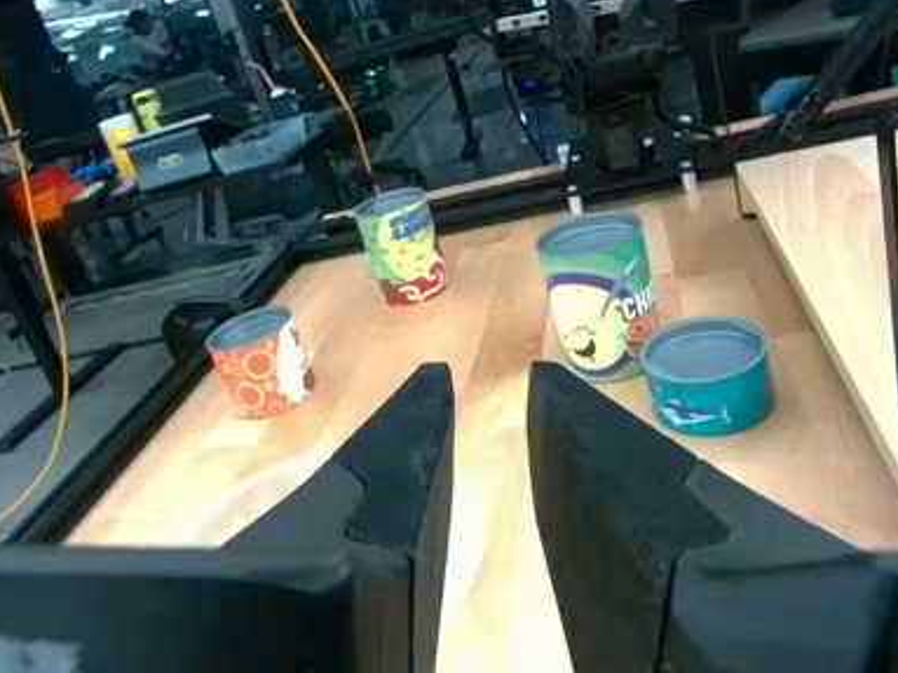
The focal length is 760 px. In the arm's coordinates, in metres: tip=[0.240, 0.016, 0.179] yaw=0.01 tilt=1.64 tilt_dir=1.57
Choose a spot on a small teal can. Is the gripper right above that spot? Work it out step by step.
Small teal can: at (706, 352)
Where the gripper would land: below the picture
Offset right in the picture ≈ 0.110 m
Offset up in the picture ≈ 0.274 m
Picture right, in the arm's axes = (cos(yaw), sin(yaw)) = (cos(0.01), sin(0.01)) = (1.000, 0.010)
Picture up, in the arm's axes = (-sin(yaw), cos(yaw)) = (-0.010, 1.000)
Move = offset right × picture right + offset up × picture up = 0.110 × (1.000, 0.010) + 0.274 × (-0.010, 1.000) = (0.107, 0.275) m
Target = tip + move = (0.240, 0.016) + (0.107, 0.275) = (0.347, 0.291) m
Length of the move = √(0.107² + 0.275²) = 0.295 m
Lined up (within 0.02 m)? 0.295 ≥ 0.02, so no
